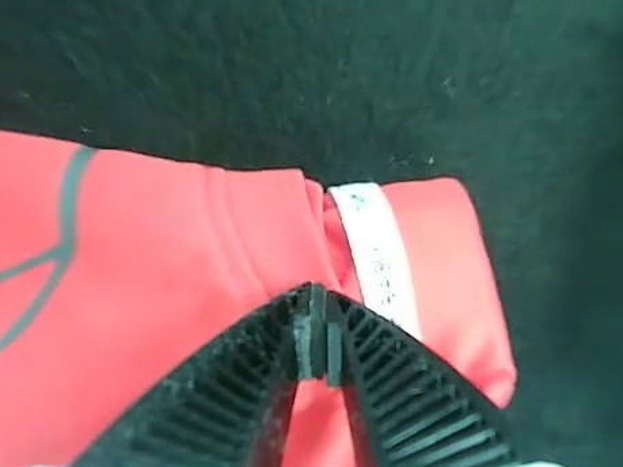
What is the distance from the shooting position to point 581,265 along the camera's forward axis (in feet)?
0.510

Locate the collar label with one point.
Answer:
[373, 253]

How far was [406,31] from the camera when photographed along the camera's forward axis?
150 millimetres

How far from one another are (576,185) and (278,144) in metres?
0.077

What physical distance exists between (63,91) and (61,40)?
0.012m

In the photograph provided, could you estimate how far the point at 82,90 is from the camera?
0.155 meters

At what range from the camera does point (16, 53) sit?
155mm

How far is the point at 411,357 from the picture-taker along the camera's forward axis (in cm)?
10.5

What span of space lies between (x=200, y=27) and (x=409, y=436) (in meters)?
0.110

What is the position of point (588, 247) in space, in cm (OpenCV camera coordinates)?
(7.2, 0.4, 15.5)

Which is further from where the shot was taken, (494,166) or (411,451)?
(494,166)

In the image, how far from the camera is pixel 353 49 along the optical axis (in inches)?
5.94

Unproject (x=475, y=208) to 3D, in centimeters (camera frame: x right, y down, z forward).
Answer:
(4.2, -0.6, 15.5)

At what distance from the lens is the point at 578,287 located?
0.512 ft

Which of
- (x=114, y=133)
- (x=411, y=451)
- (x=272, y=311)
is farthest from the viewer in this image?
(x=114, y=133)

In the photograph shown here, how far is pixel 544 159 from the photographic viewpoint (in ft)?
0.500

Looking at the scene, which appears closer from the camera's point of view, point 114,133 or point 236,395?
point 236,395

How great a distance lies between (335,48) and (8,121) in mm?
82
